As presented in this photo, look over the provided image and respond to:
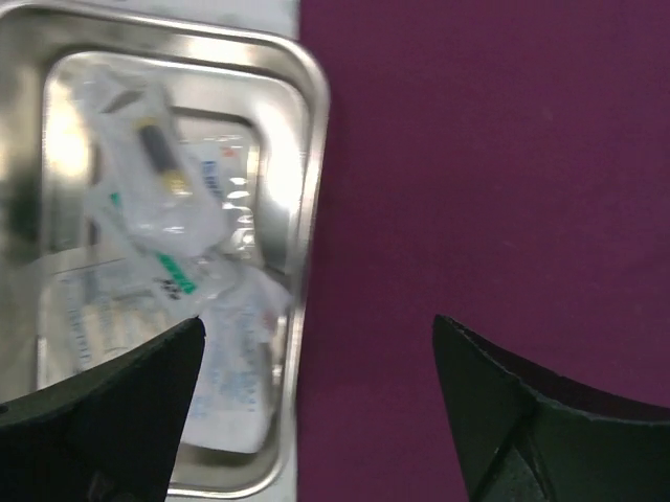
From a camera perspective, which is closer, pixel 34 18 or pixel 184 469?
pixel 34 18

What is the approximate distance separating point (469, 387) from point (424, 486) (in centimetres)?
21.0

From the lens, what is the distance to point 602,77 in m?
0.25

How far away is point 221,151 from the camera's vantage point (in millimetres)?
235

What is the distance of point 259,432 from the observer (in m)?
0.24

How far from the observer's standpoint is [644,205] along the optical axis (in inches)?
10.38

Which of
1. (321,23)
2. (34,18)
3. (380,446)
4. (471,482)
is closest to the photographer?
(471,482)

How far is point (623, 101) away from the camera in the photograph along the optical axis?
9.93 inches

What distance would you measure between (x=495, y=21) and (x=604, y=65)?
7.5cm

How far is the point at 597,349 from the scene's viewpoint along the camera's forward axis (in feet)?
0.90

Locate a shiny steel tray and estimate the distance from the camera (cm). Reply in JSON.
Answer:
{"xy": [312, 137], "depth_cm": 19.6}

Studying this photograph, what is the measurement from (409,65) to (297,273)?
0.452 feet

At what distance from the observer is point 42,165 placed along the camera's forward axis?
8.93 inches

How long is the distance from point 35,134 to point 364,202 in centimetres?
18.9

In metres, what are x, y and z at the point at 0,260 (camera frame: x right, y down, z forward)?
(-0.171, 0.003, 0.201)

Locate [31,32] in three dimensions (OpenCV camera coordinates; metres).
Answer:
(-0.148, -0.106, 0.193)

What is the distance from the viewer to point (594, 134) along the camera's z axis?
25.3 centimetres

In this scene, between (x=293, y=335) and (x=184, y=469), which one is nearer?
(x=293, y=335)
